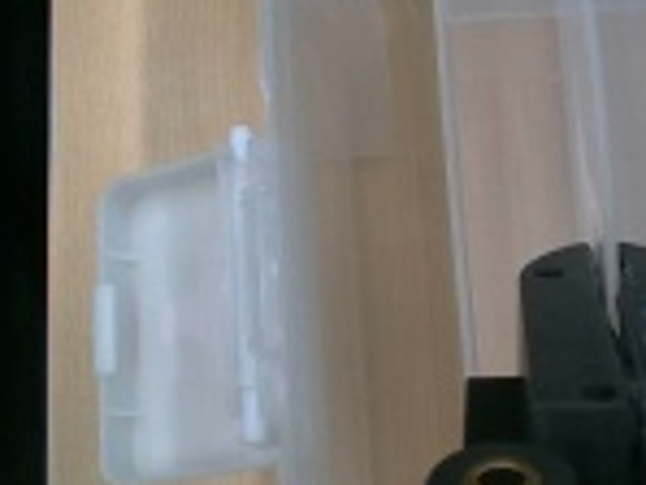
Would point (257, 430) be farther from the viewpoint than point (396, 153)? True or false? False.
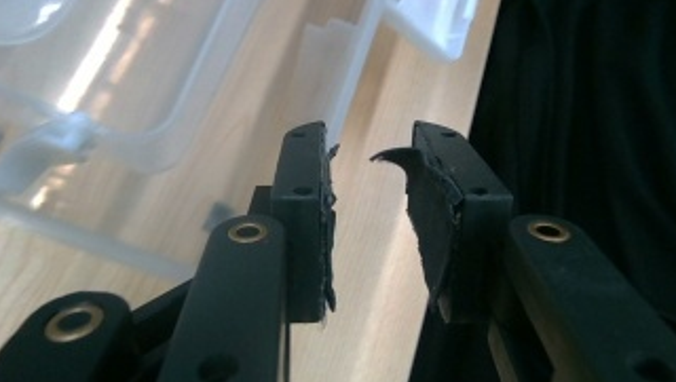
Would point (480, 188) be farther from the viewpoint than point (664, 178)? True or false? False.
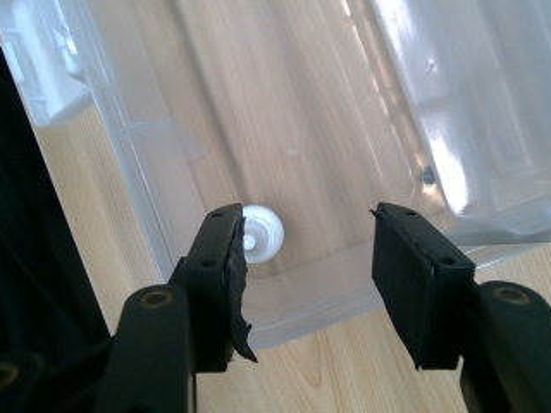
Would point (431, 336) be farther from the viewpoint than point (364, 200)? True or false? False.
